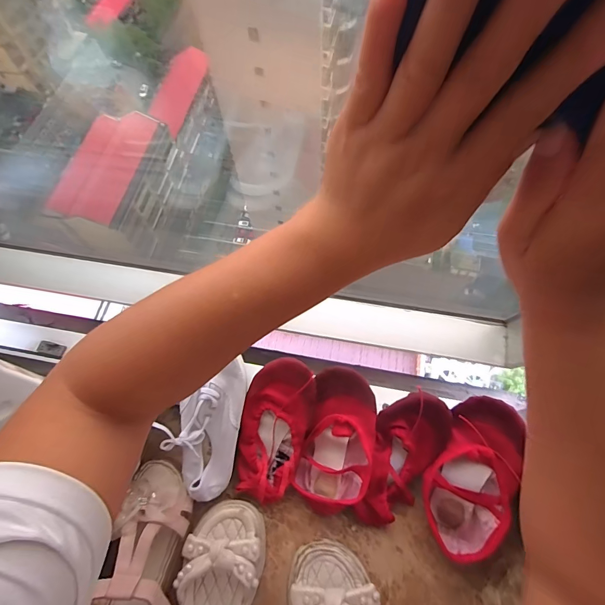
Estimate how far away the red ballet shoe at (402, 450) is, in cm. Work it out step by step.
Opposite edges: (419, 390), (383, 525)
Physical size across the view ≈ 16.0 cm
Size in pixels = √((419 - 383)² + (525 - 390)²) = 140 px
Focal length ≈ 360 px
Depth = focal length · physical size / size in pixels = 360 · 16.0 / 140 = 41.1 cm
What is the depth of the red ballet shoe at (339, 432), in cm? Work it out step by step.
Opposite edges: (353, 370), (322, 513)
Physical size across the view ≈ 17.1 cm
Size in pixels = √((353 - 322)² + (513 - 370)²) = 146 px
Depth = focal length · physical size / size in pixels = 360 · 17.1 / 146 = 42.2 cm
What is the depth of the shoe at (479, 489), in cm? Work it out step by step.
Opposite edges: (491, 397), (454, 562)
Physical size across the view ≈ 18.3 cm
Size in pixels = √((491 - 454)² + (562 - 397)²) = 169 px
Depth = focal length · physical size / size in pixels = 360 · 18.3 / 169 = 39.0 cm
